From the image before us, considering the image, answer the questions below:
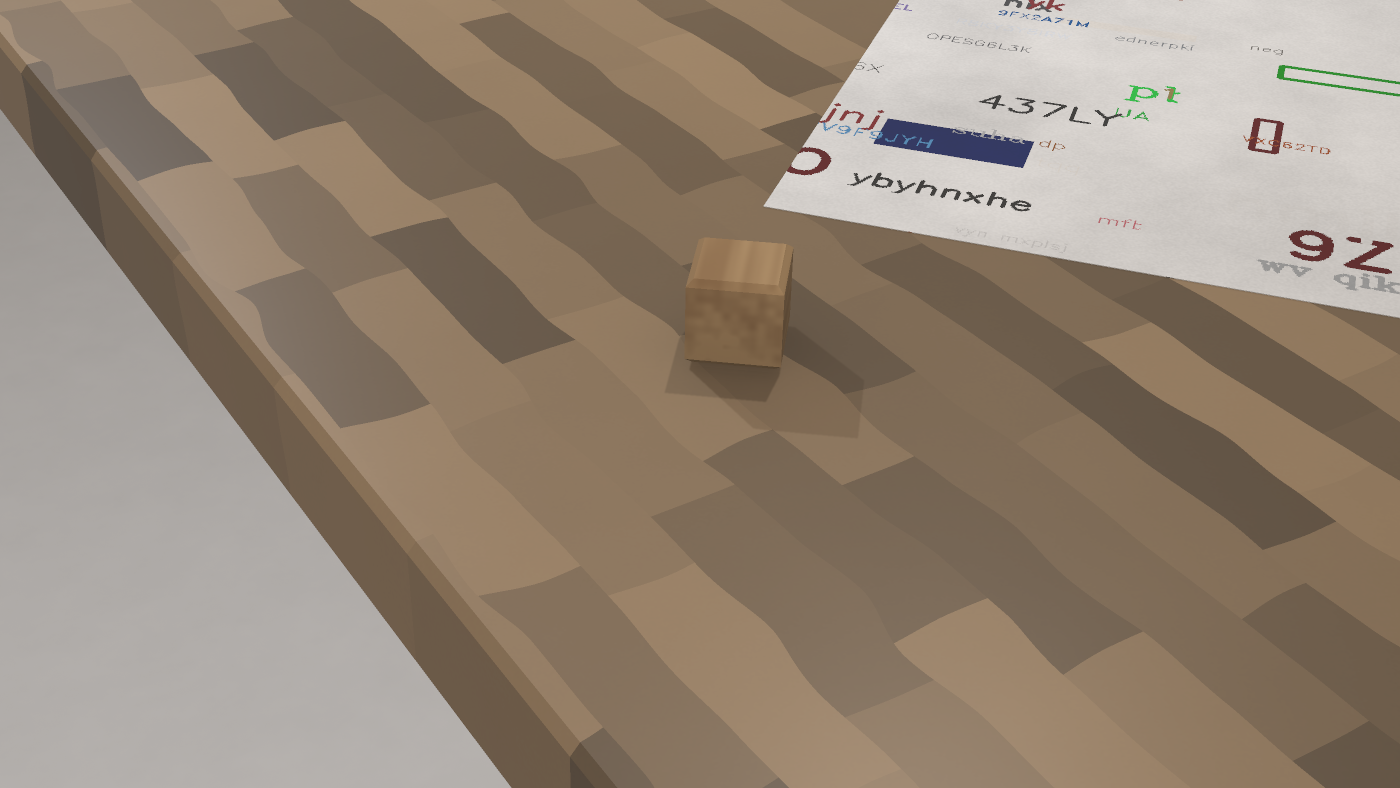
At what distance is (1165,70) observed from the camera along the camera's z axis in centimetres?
51.0

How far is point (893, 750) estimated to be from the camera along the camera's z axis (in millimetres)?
292

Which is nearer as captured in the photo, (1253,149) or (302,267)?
(302,267)

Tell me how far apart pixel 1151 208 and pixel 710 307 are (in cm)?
12.9

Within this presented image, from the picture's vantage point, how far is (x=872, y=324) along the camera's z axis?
1.304 feet

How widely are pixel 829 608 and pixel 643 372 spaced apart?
8.1 cm

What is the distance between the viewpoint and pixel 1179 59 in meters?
0.52

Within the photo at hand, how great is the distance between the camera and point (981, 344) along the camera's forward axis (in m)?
0.39

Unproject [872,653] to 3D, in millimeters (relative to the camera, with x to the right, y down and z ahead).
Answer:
(29, 43, 310)

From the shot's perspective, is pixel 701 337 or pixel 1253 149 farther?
pixel 1253 149

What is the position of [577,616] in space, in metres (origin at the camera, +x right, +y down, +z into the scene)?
(-0.021, 0.038, 0.317)

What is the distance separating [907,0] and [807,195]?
12.9cm

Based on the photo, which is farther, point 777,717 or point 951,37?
point 951,37

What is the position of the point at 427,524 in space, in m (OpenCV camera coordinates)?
(-0.050, 0.024, 0.337)

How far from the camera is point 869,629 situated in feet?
1.03

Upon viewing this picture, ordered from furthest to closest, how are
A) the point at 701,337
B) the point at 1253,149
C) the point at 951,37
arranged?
the point at 951,37 > the point at 1253,149 > the point at 701,337

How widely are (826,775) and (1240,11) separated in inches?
13.43

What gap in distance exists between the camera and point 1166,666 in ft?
1.01

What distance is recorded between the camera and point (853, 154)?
1.522 feet

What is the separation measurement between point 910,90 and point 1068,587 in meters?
0.21

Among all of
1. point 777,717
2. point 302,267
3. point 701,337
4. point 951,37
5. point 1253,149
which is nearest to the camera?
point 777,717

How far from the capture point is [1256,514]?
0.34 m

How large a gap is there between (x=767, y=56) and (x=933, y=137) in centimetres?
6.4
